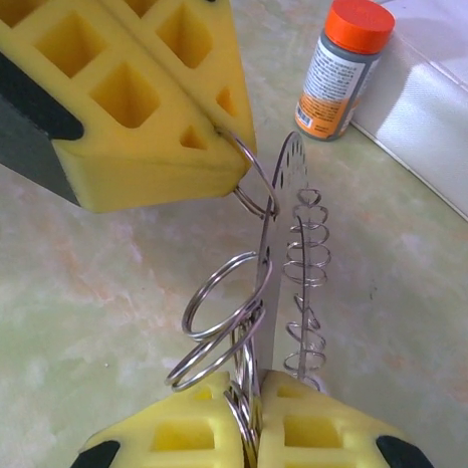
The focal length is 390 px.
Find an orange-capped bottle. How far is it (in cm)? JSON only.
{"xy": [354, 37], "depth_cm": 29.0}
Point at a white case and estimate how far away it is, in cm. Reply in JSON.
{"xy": [459, 102], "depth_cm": 30.1}
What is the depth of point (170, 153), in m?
0.076
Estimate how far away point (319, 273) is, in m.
0.292
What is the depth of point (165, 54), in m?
0.076
